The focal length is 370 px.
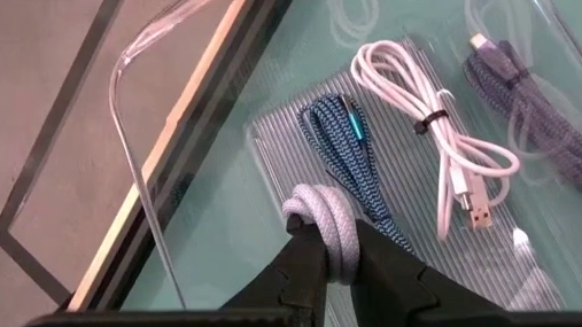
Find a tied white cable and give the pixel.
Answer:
(439, 131)

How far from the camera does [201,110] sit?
0.257m

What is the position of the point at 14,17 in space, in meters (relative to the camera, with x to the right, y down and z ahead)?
(-1.134, -0.598, 1.558)

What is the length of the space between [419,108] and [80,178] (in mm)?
1410

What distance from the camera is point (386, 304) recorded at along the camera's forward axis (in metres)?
0.068

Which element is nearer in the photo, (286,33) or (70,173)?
(286,33)

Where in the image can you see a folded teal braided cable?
(349, 160)

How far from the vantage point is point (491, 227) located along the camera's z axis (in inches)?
7.87

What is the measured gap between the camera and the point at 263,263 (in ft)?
0.803

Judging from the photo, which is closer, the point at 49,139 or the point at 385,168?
the point at 385,168

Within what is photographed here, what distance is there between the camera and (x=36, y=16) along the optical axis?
151.9cm

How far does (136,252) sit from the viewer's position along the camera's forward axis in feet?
0.868

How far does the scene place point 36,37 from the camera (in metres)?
1.514

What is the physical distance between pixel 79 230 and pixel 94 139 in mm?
326

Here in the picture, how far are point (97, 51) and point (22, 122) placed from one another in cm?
46.9

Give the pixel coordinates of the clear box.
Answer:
(163, 108)

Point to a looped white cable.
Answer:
(324, 220)

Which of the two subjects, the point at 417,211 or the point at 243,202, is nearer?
the point at 417,211

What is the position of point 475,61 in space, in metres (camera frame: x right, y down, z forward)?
(0.102, -0.056, 0.201)

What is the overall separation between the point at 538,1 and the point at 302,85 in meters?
0.140

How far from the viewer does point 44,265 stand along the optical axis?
4.573ft
